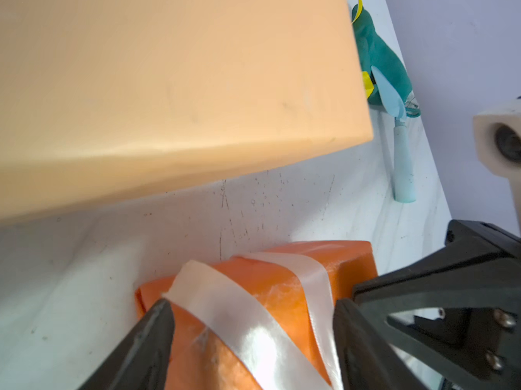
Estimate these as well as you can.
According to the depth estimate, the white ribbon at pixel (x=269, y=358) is 105 millimeters from the camera.
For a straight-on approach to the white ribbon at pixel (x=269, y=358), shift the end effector 5 millimeters right and 24 millimeters down.
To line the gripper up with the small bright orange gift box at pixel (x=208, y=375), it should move 18 millimeters left and 18 millimeters down.
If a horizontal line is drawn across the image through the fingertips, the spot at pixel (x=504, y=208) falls above it.
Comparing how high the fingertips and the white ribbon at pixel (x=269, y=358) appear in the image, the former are higher.
